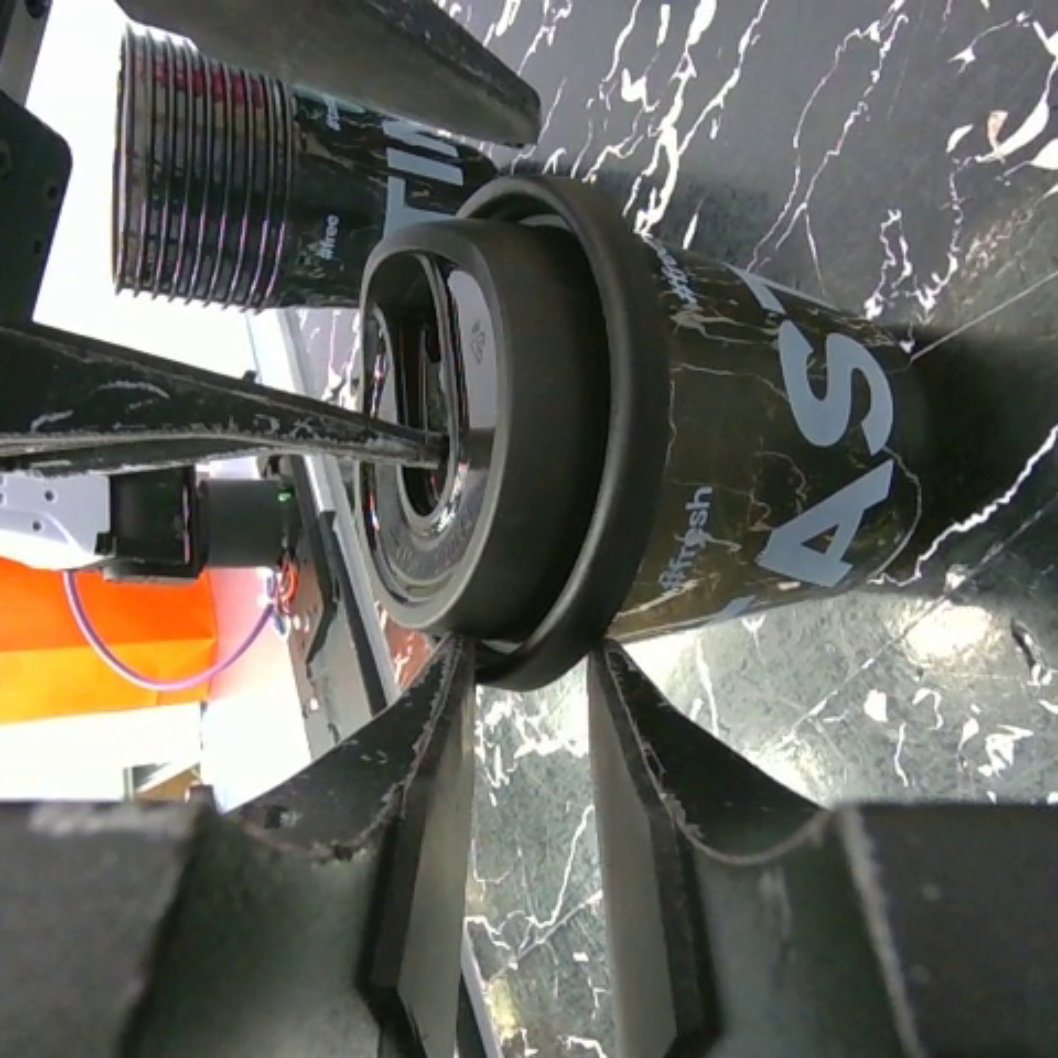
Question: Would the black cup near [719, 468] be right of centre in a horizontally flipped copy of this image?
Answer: no

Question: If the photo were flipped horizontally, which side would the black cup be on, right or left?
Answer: left

